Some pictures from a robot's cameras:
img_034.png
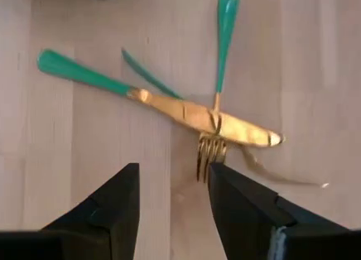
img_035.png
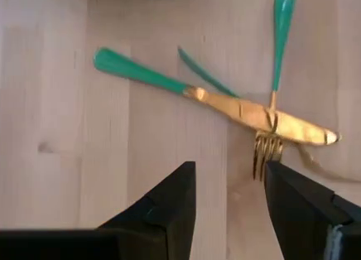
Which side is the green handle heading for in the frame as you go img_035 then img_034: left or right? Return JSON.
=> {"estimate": "left"}
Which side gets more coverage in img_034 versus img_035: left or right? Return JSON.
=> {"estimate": "right"}
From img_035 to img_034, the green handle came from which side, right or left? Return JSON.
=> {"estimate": "right"}
